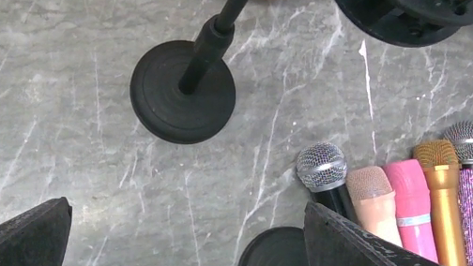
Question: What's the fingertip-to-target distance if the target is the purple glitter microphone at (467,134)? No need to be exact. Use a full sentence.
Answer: From the end effector fingertips to the purple glitter microphone at (467,134) it is 44 centimetres.

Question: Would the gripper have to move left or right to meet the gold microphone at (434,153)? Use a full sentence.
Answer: The gold microphone at (434,153) lies to the gripper's right.

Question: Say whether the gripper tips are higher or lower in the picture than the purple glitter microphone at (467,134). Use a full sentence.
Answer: The gripper tips are lower in the picture.

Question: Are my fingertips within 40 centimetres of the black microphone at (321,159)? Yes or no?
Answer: Yes

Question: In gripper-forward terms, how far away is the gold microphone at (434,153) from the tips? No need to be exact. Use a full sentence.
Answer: Measured along the approach axis, the fingertips are short of the gold microphone at (434,153) by 21 centimetres.

